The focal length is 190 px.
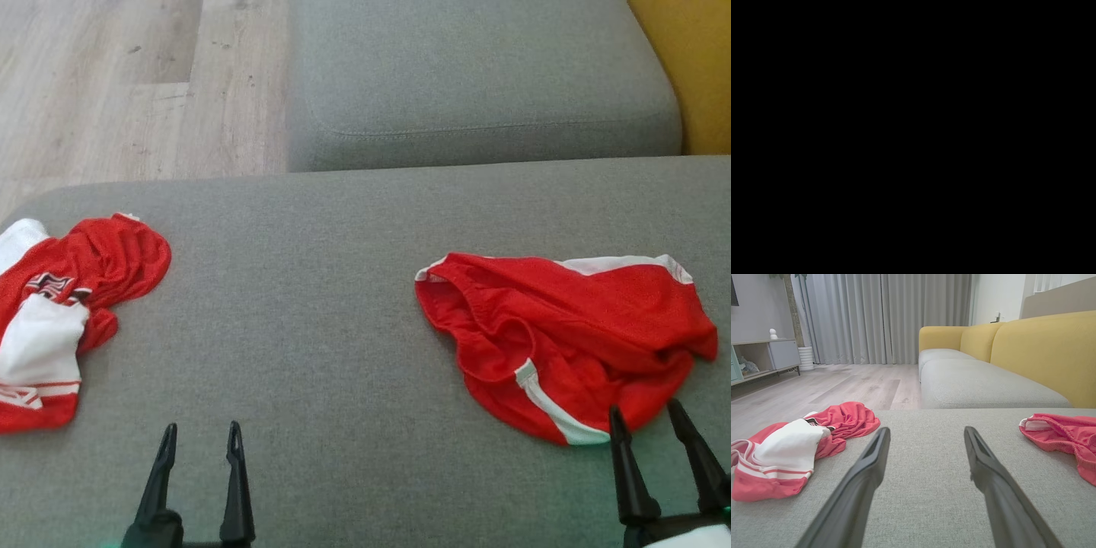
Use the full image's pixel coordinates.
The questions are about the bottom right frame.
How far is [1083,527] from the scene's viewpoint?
0.572ft

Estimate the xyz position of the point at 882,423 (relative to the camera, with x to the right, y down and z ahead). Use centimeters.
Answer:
(-6.8, 2.8, 42.0)

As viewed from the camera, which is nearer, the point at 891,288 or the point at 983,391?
the point at 983,391

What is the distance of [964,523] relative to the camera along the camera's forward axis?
7.52 inches

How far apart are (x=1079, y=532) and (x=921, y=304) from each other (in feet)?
12.701

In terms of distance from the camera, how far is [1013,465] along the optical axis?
0.260m

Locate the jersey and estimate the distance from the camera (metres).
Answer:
(786, 449), 0.264 metres

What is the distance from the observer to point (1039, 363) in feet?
3.099

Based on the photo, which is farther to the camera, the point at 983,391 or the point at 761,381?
the point at 761,381

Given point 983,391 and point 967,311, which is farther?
point 967,311

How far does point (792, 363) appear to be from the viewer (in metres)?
2.612

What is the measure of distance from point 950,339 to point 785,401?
2.220m

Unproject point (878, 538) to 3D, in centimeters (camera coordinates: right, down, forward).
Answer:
(-3.6, 13.1, 18.5)

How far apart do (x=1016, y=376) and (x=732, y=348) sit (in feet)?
7.797

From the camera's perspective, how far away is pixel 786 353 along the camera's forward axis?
2.486 meters

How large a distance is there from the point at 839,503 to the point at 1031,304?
2023mm

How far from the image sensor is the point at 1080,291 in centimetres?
102.0

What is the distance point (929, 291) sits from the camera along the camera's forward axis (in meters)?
3.369
